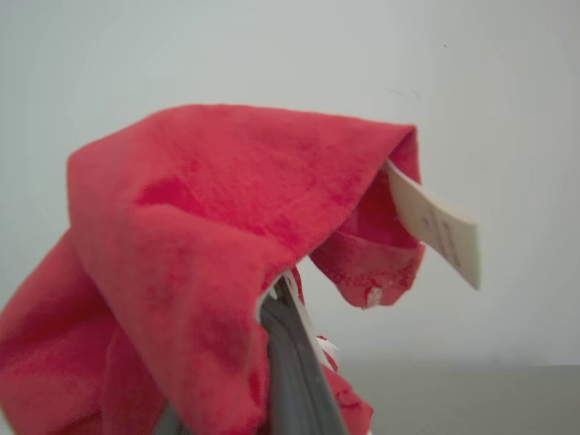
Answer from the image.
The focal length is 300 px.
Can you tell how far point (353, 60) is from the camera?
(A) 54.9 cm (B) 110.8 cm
(A)
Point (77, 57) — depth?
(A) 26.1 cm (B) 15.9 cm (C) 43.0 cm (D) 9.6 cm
(C)
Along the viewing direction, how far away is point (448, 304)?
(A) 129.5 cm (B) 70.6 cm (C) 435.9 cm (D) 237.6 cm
(B)
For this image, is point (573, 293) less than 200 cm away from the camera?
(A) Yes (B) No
(A)
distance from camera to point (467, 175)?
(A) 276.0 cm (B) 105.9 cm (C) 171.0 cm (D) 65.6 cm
(D)
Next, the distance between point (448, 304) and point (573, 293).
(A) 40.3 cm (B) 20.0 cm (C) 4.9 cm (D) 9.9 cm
(A)
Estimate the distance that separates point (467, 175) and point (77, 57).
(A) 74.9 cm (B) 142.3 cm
(A)
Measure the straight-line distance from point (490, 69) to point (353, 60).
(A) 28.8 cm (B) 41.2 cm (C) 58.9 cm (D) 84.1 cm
(A)
